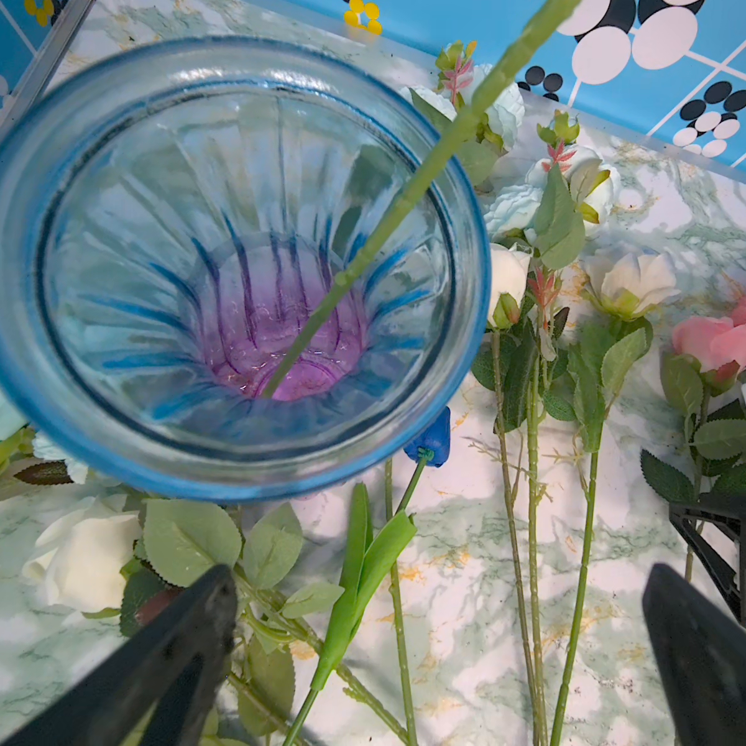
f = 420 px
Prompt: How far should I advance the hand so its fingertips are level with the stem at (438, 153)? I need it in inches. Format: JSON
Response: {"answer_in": 1.8}

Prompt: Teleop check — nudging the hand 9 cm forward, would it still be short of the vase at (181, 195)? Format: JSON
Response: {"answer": false}

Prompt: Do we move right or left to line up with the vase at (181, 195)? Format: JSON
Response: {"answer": "left"}

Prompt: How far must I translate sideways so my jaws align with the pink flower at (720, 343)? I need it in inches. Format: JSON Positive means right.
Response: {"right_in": 9.3}

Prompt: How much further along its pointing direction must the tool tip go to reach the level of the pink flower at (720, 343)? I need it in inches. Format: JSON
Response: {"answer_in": 9.6}

